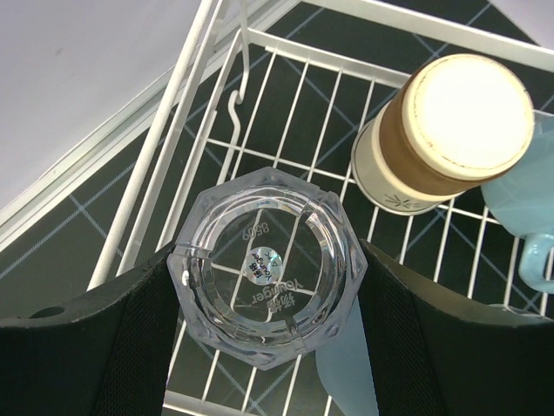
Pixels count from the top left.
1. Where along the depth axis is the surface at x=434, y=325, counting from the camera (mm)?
77 mm.
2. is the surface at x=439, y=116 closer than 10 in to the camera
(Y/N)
Y
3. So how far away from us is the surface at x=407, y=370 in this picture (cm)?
Maybe 9.2 cm.
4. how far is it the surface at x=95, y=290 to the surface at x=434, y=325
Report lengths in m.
Just about 0.088 m.
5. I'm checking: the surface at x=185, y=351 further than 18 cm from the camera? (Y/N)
Y
